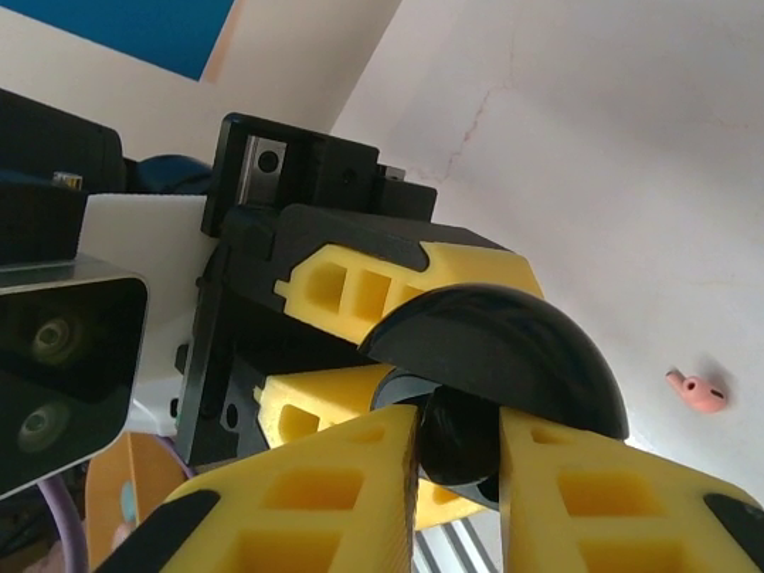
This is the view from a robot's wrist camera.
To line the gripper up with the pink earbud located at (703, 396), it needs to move 0.123 m right.
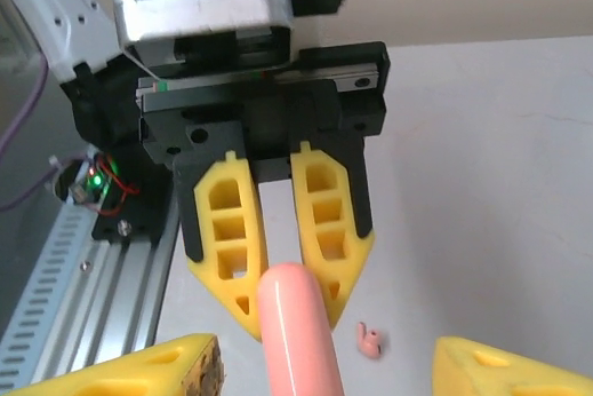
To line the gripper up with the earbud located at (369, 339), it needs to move 0.036 m right.
